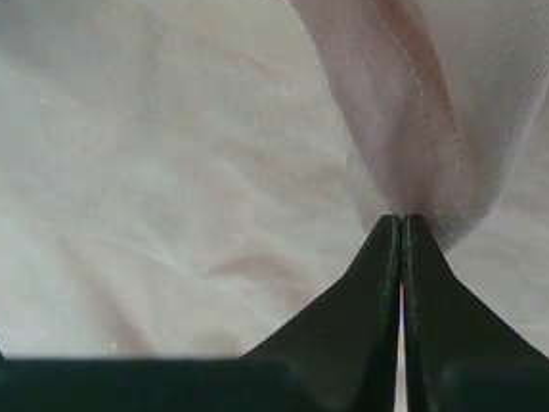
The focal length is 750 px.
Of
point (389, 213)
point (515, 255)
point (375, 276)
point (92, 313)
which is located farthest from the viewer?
point (92, 313)

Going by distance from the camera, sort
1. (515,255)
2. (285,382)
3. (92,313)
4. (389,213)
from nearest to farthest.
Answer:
(285,382) < (389,213) < (515,255) < (92,313)

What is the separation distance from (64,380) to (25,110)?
0.733 ft

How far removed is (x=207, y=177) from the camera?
230mm

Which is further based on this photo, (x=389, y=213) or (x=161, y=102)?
(x=161, y=102)

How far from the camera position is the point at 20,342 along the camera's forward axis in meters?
0.348

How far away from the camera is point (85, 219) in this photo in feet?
0.887

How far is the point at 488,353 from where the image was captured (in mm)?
80

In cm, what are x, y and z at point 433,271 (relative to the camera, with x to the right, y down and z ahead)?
(2.3, 1.0, 11.0)

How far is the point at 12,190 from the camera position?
0.912ft

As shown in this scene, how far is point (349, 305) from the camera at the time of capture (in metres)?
0.098

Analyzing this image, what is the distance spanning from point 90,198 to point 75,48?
5.8cm

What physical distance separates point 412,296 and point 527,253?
0.106m

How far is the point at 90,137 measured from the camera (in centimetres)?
24.1

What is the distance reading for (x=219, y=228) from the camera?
243mm

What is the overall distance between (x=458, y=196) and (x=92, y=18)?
0.117 meters

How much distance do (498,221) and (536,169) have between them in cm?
2.1

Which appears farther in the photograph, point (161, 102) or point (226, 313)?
point (226, 313)

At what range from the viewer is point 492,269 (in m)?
0.203

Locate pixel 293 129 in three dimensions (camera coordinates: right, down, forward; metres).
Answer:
(0.005, -0.021, 0.203)

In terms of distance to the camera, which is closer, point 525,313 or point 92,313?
point 525,313

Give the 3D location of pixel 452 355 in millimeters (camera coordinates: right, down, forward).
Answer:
(19, 16, 80)

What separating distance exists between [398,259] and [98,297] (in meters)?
0.201
